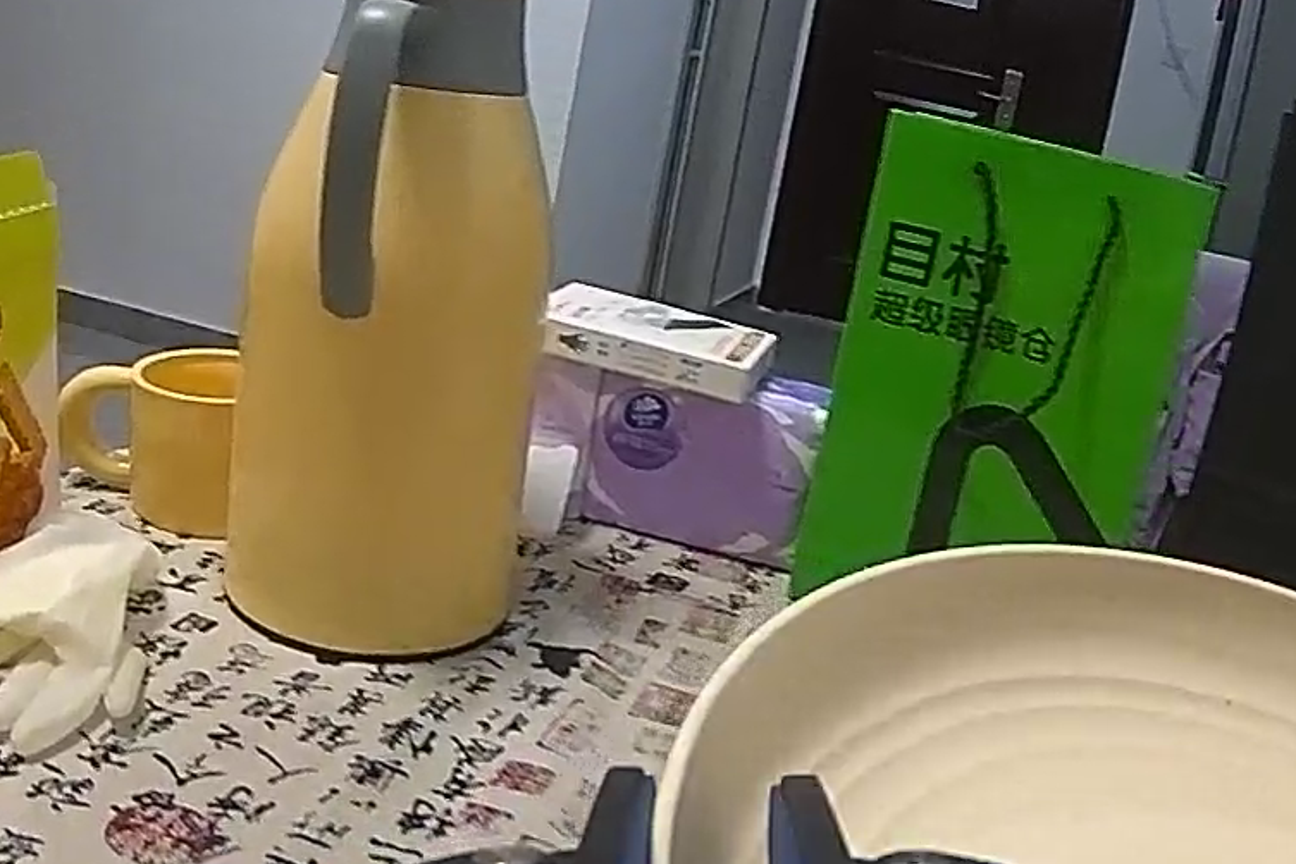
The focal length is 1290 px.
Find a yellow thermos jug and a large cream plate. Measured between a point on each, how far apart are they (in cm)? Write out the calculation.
Yellow thermos jug: at (384, 324), depth ≈ 52.6 cm
Large cream plate: at (1210, 806), depth ≈ 20.6 cm
Offset in the image plane ≈ 25.7 cm
Depth offset = 52.6 - 20.6 = 32.0 cm
Total distance = sqrt(offset in the image plane^2 + depth offset^2) = sqrt(25.7^2 + 32.0^2) = 41.0 cm
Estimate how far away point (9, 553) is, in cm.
52.6
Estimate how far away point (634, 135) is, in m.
3.503
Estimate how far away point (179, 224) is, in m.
3.273
